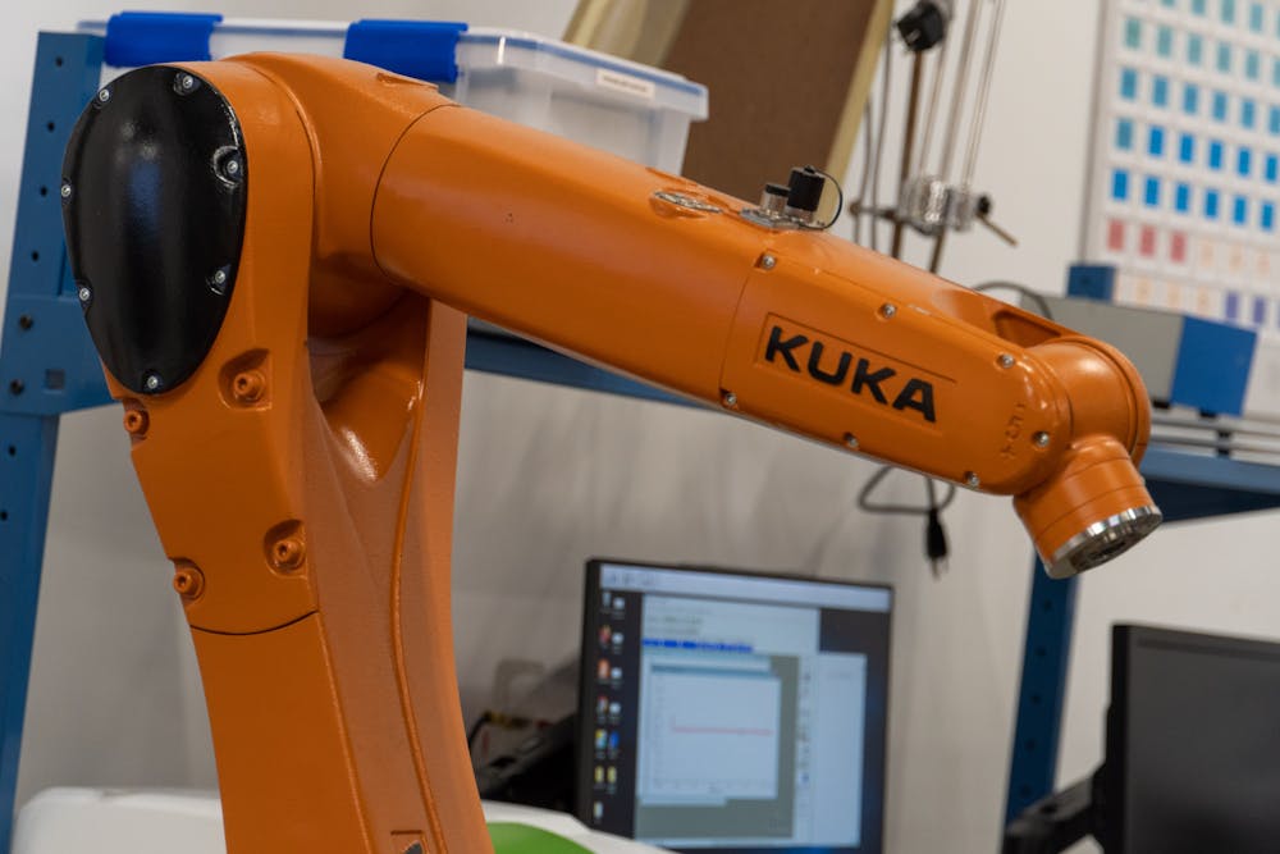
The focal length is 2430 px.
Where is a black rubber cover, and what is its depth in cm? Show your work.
Position in the image: (154, 222)
Opposite edges: (151, 393), (159, 65)
Apparent size = sqrt((159 - 151)^2 + (393 - 65)^2) = 328 px
True size ≈ 16.5 cm
Depth = focal length * true size / apparent size = 2430 * 16.5 / 328 = 122.2 cm
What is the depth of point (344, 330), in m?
1.294
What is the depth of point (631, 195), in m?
1.189
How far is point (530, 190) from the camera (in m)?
1.196
